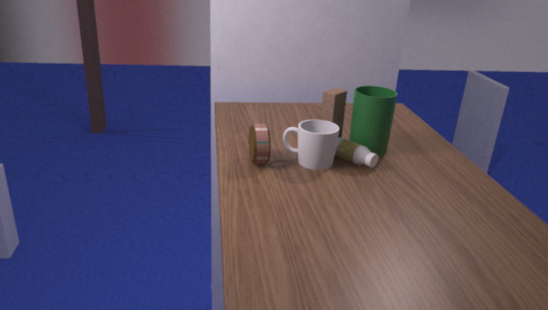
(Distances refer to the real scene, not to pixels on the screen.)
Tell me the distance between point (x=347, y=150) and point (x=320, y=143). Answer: 9 cm.
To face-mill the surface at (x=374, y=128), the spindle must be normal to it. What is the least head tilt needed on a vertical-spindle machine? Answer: 89 degrees.
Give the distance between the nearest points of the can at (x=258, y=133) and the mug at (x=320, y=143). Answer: 4 cm.
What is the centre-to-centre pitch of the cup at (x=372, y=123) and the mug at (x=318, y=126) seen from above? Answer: 16 cm.
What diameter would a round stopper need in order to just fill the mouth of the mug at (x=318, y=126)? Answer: 8 cm.
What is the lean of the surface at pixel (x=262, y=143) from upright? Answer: 26 degrees.
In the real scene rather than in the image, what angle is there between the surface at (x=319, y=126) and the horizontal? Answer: 89 degrees.
